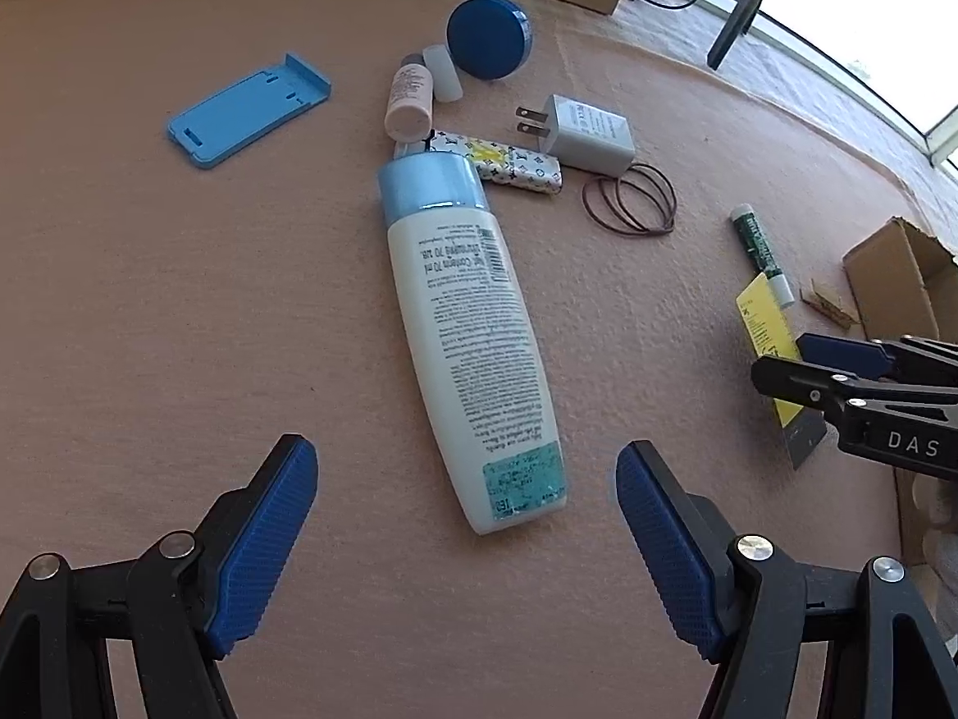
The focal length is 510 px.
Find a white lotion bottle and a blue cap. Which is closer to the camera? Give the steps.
White lotion bottle: pixel (476, 356), depth ≈ 16.6 cm
Blue cap: pixel (435, 178), depth ≈ 19.1 cm
Compare the depths: 16.6 < 19.1
Answer: white lotion bottle
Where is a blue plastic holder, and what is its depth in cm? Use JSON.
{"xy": [271, 97], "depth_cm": 21.6}
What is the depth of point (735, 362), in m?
0.24
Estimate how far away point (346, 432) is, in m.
0.17
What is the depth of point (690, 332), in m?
0.24
